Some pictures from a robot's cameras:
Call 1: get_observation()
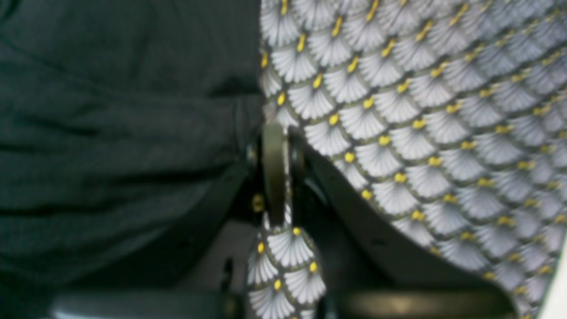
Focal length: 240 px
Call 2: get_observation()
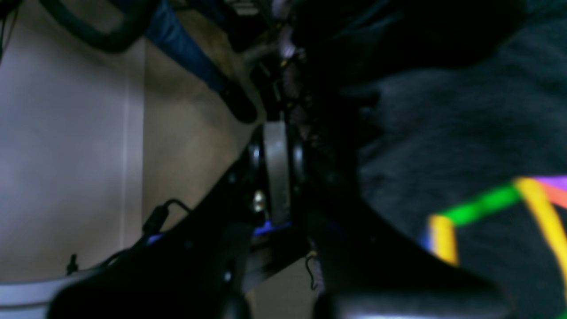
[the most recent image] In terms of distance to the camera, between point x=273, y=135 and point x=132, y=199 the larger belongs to point x=132, y=199.
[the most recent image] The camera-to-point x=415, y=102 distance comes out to 16.1 cm.
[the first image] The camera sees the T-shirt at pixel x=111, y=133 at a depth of 16.3 cm.
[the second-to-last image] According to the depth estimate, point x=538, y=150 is 17.4 cm from the camera.
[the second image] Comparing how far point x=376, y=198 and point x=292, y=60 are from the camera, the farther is point x=292, y=60.
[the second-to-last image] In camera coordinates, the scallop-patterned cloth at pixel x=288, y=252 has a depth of 17.1 cm.
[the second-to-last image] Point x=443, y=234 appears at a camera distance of 17.4 cm.
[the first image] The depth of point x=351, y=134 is 17.3 cm.
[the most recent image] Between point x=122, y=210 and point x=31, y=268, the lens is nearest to point x=31, y=268.
